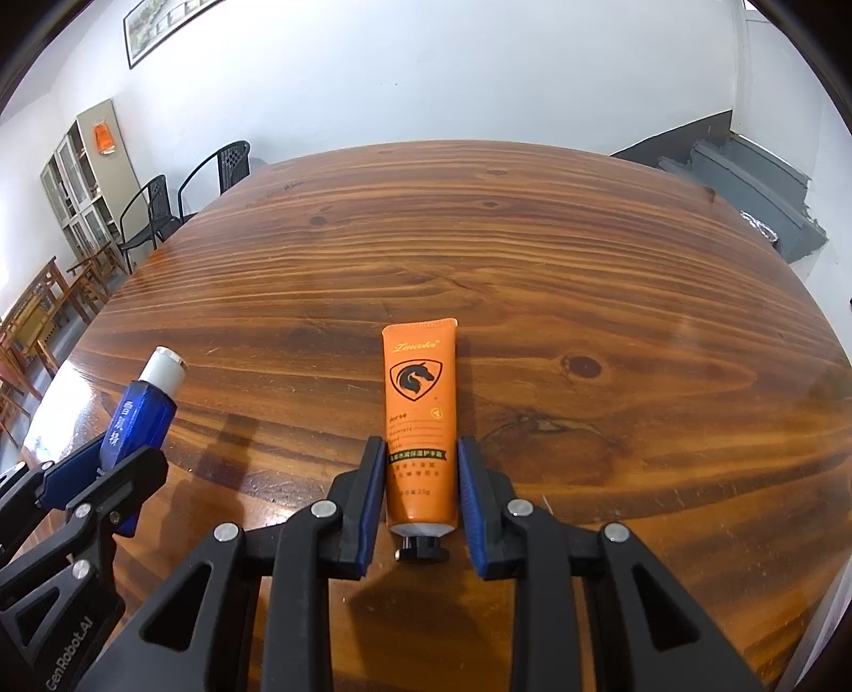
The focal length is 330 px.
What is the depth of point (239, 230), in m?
0.33
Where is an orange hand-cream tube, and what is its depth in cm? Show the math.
Pixel: (421, 421)
Endpoints: (386, 440), (457, 440)
Apparent span = 457 - 386 = 71 px
Physical span ~ 2.6 cm
Depth = focal length * physical span / apparent span = 330 * 2.6 / 71 = 12.1 cm
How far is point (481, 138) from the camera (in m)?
1.38
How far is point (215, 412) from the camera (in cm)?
15.8
